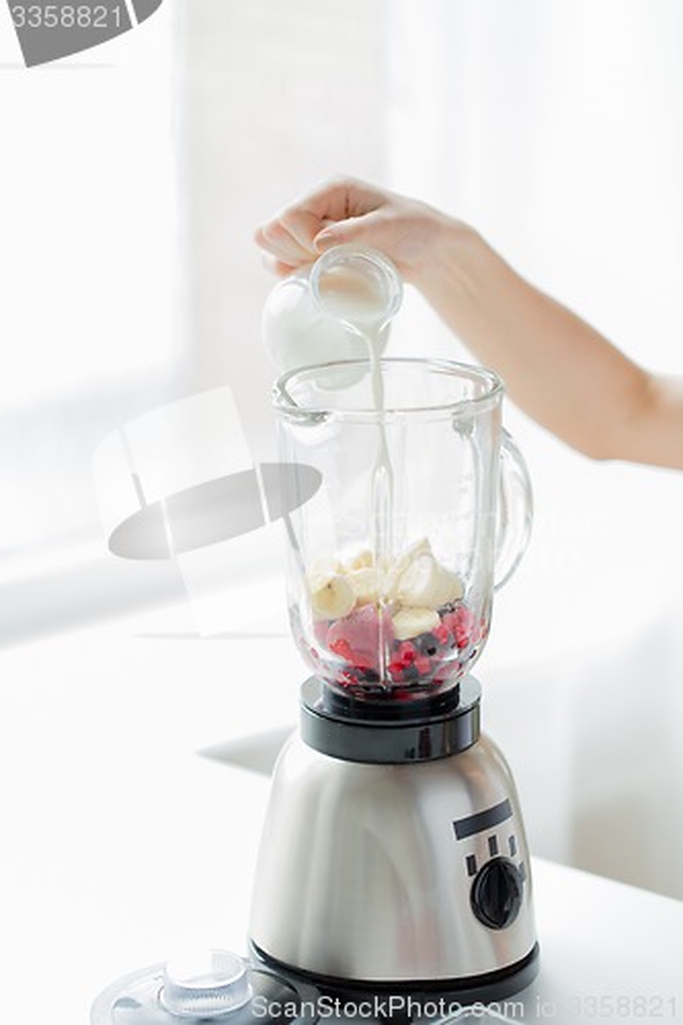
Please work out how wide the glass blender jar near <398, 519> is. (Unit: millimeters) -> About 144 millimeters, judging by the image.
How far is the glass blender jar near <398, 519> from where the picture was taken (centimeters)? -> The glass blender jar near <398, 519> sits about 161.5 centimeters away.
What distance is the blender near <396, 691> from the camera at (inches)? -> About 62.8 inches from the camera.
